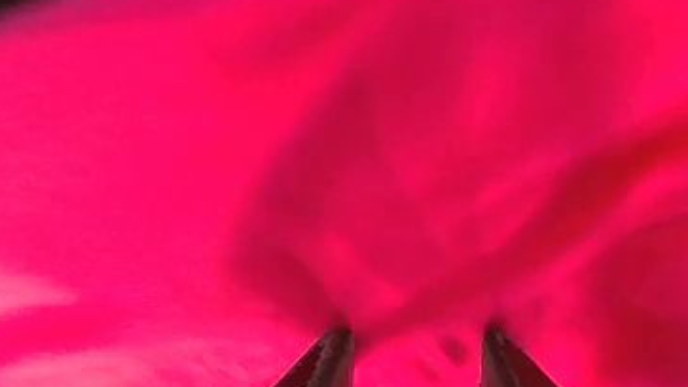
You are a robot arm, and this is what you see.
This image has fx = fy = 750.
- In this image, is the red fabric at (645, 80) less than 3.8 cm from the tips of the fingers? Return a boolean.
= False
